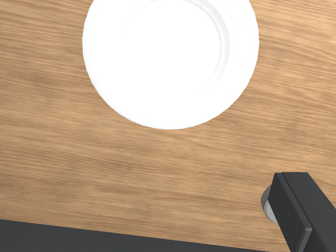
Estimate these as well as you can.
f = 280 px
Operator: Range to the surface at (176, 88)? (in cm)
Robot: 32.7 centimeters
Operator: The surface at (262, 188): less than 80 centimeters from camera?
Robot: yes
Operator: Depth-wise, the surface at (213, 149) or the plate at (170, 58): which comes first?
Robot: the plate at (170, 58)
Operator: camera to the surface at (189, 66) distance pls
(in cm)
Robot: 31.2 centimeters
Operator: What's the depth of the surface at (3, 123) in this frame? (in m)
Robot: 0.354 meters
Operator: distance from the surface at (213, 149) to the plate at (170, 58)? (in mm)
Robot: 144 millimeters
